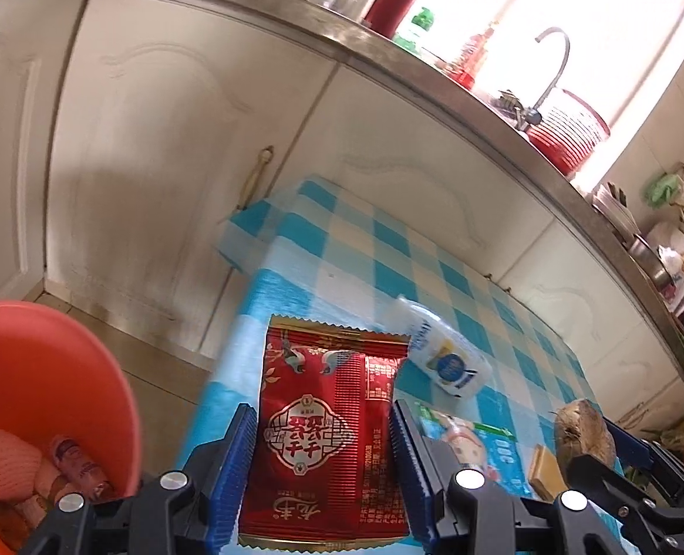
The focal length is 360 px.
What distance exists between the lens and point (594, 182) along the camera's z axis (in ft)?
3.165

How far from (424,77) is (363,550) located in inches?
18.75

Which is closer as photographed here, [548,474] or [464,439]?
[464,439]

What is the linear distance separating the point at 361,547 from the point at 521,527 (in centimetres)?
5.3

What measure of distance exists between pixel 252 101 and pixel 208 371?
60.4cm

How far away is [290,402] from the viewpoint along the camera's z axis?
0.358 feet

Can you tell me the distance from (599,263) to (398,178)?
41.4 centimetres

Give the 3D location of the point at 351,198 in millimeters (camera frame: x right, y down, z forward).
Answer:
(14, -111, 496)

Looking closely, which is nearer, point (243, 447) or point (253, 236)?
point (243, 447)

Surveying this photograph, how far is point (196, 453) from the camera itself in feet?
0.267

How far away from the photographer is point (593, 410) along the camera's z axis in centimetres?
17.7

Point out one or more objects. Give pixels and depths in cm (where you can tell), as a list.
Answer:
- red snack packet (322, 436): 10.3 cm
- pink bin (4, 442)

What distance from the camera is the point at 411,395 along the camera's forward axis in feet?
0.815

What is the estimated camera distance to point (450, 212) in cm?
52.5

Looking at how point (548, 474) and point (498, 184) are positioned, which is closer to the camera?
point (548, 474)

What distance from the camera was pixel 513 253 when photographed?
55.5cm

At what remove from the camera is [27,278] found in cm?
55.0

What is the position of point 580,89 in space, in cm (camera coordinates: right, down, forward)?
(68.1, -55.9, 75.8)
